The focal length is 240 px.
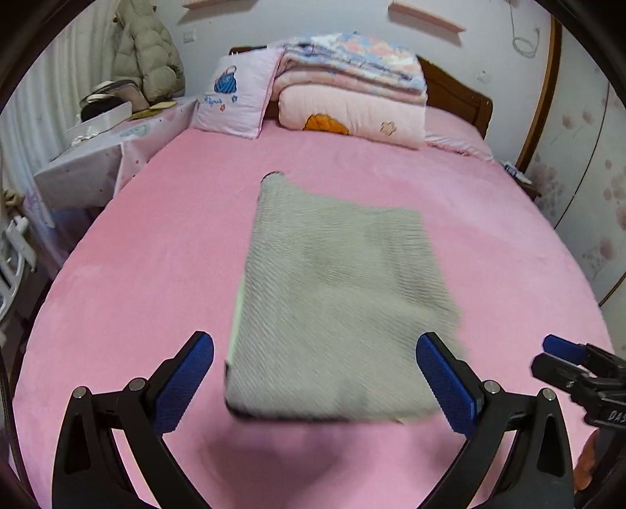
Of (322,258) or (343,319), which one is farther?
(322,258)

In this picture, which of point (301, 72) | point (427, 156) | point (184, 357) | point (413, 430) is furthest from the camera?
point (427, 156)

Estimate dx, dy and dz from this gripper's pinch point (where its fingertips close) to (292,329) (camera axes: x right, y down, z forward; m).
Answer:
(-0.019, 0.031, 0.113)

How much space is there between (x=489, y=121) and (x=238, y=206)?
1727mm

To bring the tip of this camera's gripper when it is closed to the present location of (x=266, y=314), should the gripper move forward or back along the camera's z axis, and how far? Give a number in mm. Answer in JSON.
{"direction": "forward", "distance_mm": 119}

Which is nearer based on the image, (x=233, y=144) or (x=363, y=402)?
(x=363, y=402)

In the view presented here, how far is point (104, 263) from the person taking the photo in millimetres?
329

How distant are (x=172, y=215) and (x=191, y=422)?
393 mm

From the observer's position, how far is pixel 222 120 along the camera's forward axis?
2.354 feet

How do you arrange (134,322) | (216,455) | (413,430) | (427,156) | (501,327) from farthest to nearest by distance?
(427,156) → (501,327) → (134,322) → (413,430) → (216,455)

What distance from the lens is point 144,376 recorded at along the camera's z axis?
225 mm

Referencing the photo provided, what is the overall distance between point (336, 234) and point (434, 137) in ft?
3.437

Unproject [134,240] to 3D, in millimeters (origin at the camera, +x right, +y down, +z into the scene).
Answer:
(-343, -47, 374)

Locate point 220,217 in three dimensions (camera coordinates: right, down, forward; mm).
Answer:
(-177, -94, 441)

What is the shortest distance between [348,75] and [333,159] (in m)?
0.376

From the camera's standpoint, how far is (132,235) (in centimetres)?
38.5

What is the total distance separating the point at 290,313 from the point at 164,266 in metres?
0.241

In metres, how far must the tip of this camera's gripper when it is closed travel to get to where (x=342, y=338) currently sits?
0.121

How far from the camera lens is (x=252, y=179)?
1.792ft

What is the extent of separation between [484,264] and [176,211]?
680 millimetres

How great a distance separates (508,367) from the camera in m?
0.274

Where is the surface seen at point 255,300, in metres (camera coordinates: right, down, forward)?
(-0.062, 0.038, 0.257)

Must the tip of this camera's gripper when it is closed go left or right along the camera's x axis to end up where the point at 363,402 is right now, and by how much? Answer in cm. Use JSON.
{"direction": "right", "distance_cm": 4.8}

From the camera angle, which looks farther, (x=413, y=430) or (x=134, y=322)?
(x=134, y=322)

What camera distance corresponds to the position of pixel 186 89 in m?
1.089

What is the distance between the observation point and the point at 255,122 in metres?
0.723

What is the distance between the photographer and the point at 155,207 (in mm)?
445
